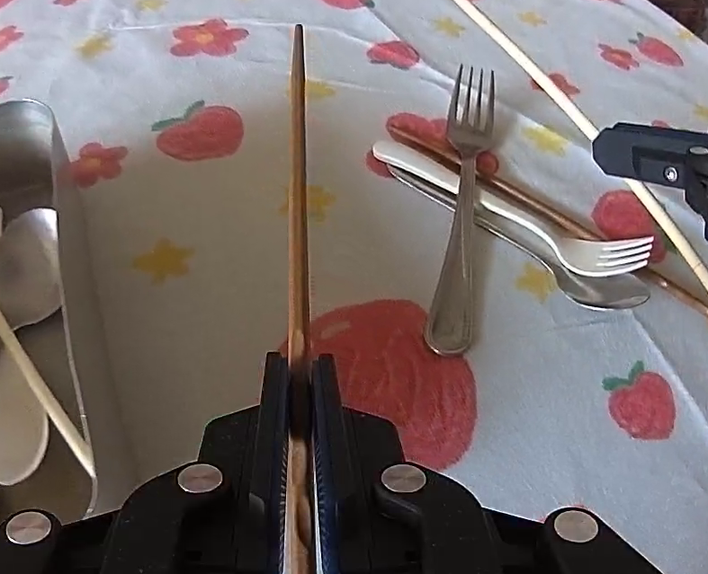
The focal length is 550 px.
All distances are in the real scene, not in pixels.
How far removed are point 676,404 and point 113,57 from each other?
1.291 ft

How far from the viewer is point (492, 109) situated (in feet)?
0.998

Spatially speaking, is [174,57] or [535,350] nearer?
[535,350]

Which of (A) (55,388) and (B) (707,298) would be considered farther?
(B) (707,298)

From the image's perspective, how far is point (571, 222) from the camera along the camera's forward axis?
0.264 meters

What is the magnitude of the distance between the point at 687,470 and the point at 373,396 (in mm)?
139

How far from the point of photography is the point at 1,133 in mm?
221

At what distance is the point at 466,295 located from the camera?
23.7 cm

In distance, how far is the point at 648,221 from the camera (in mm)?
274

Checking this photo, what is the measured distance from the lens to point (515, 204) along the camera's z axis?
10.71 inches

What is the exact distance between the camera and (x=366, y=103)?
314mm

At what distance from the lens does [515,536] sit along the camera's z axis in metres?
0.074

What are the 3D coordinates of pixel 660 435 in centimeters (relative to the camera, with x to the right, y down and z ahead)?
(13.0, 6.5, 20.2)

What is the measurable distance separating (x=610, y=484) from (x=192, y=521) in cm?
17.7

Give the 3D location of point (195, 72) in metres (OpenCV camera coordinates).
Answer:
(-0.100, -0.137, 0.325)

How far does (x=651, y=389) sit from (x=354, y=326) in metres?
0.134

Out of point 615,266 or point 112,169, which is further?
point 112,169
